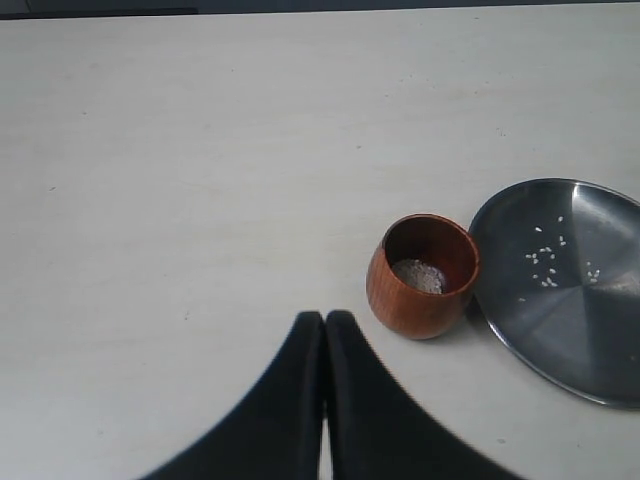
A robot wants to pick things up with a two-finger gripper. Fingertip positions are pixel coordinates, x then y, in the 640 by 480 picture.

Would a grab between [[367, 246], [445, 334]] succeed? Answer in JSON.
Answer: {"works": true}

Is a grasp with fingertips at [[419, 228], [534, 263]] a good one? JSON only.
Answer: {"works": false, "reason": "finger_hits_object"}

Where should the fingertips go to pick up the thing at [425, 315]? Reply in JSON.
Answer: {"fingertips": [[366, 251], [481, 306]]}

